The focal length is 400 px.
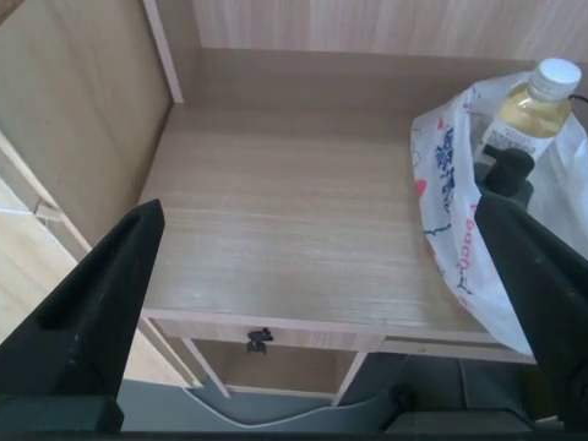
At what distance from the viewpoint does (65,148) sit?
378 mm

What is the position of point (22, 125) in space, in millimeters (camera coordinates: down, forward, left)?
(-76, 320, 220)

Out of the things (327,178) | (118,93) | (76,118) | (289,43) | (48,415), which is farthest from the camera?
(289,43)

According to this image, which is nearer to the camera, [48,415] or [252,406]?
[48,415]

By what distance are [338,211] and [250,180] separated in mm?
117

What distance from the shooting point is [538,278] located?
0.333 ft

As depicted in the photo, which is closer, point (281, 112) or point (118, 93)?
point (118, 93)

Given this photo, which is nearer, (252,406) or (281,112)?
(281,112)

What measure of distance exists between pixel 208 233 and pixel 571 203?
40.4cm

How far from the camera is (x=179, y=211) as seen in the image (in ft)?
1.594

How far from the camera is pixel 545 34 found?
63.2cm

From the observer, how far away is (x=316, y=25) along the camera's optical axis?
2.072 ft

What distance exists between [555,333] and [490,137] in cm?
37.6

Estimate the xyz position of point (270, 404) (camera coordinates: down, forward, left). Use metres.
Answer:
(0.456, 0.997, 0.063)

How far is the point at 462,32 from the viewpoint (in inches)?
24.89

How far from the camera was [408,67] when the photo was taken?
654mm

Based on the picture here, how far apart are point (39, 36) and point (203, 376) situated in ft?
2.767

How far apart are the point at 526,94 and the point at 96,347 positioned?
0.438m

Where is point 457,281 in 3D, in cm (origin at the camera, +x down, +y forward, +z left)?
(5.9, 39.6, -15.4)

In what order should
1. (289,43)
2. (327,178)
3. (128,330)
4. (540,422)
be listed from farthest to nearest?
1. (540,422)
2. (289,43)
3. (327,178)
4. (128,330)

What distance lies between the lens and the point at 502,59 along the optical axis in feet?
2.180

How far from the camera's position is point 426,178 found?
481mm

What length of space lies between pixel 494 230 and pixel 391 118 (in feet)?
1.619
